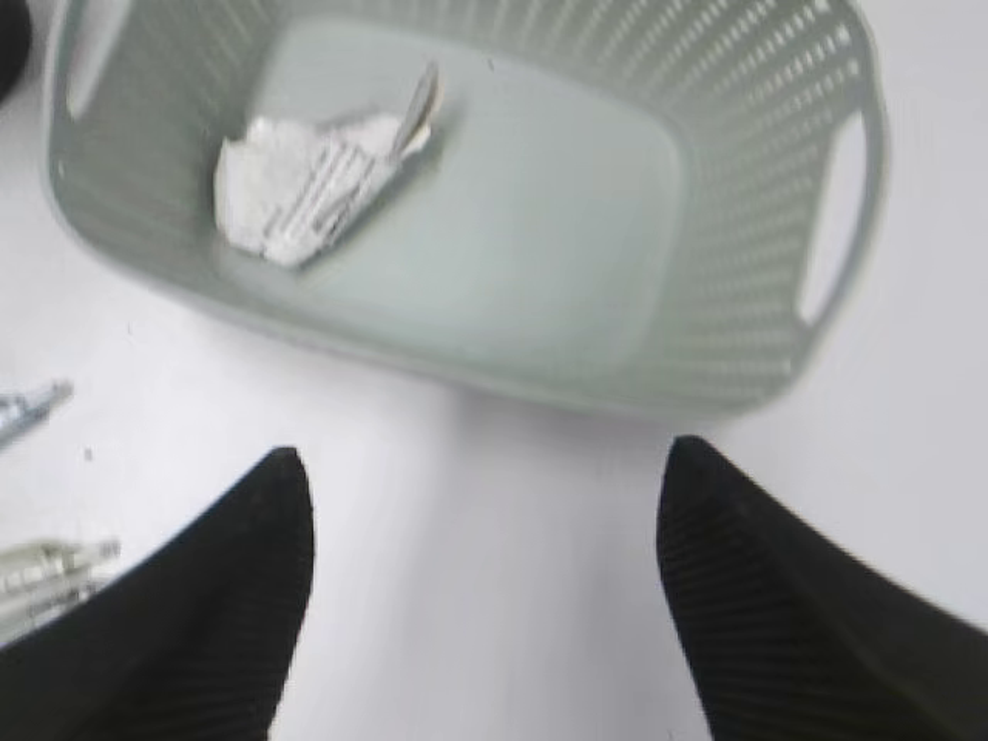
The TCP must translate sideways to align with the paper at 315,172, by 5.8 cm to the left.
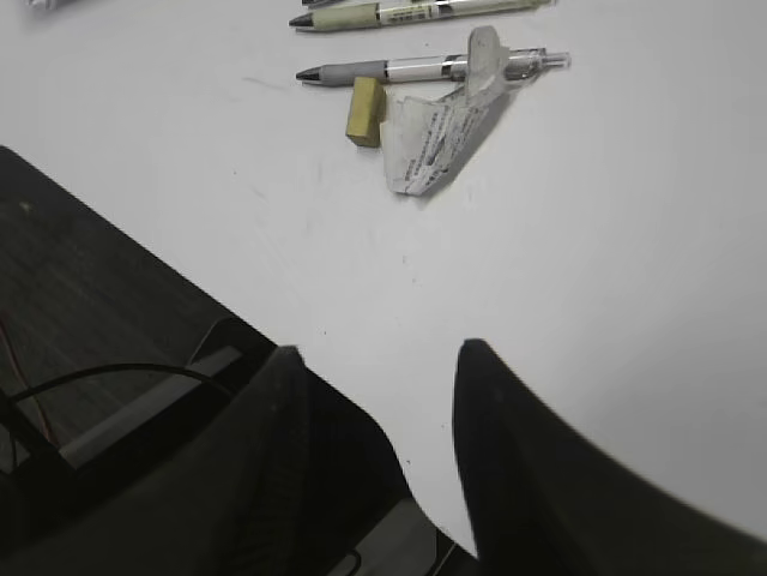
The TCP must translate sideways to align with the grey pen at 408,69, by 1.9 cm to the right.
